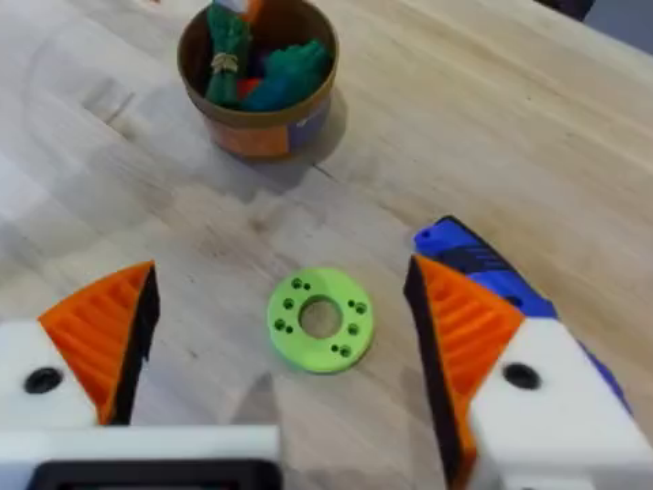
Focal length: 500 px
object width the green disc: 9 centimeters.
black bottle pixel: Can't see any black bottle.
